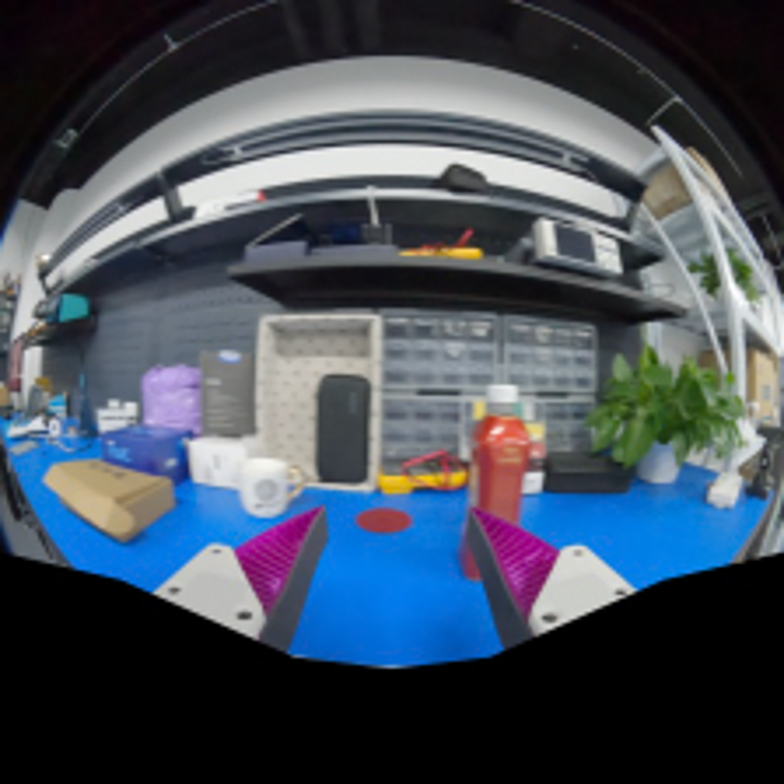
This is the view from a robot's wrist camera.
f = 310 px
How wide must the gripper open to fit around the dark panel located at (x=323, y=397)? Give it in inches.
4.2
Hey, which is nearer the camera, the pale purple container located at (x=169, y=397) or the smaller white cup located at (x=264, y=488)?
smaller white cup
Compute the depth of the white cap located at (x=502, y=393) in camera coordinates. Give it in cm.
29.7
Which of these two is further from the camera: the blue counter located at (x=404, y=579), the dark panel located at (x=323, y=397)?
dark panel
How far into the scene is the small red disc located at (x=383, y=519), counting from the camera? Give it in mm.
469
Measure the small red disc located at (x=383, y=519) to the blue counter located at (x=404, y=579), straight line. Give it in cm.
17.0
